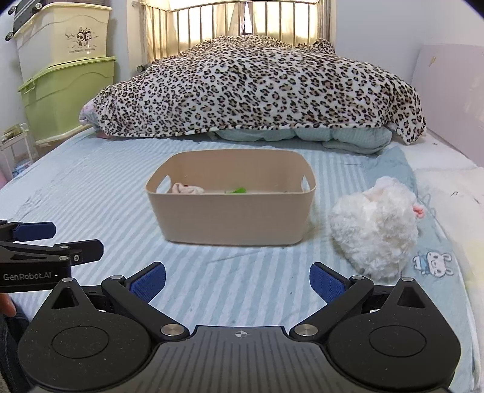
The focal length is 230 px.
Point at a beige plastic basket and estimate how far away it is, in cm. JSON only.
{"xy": [232, 218], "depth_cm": 36.0}
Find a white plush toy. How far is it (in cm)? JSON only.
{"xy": [375, 233], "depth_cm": 30.6}
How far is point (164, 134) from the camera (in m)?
0.857
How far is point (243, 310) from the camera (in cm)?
30.1
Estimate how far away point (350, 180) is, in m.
0.596
